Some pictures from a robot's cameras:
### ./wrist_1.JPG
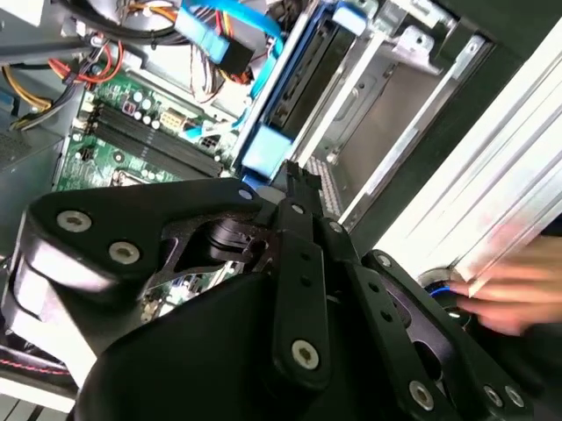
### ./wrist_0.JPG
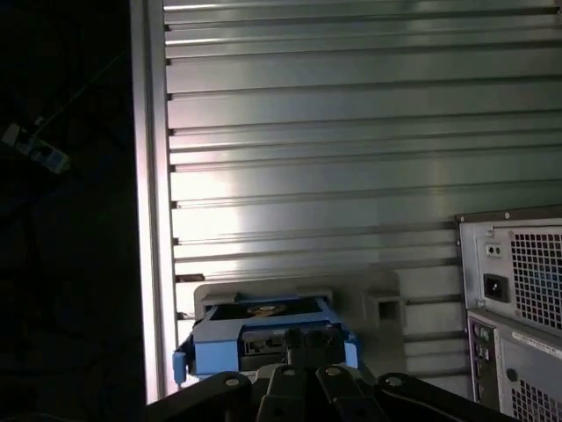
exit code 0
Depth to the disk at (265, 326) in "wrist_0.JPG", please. Approx. 24.5 cm.
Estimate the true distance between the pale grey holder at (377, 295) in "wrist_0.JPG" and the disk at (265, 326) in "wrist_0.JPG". Approx. 15.4 cm.
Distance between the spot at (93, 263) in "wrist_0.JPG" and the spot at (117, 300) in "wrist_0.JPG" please Approx. 15.3 cm.
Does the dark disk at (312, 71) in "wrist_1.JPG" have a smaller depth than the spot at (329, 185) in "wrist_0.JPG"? Yes.
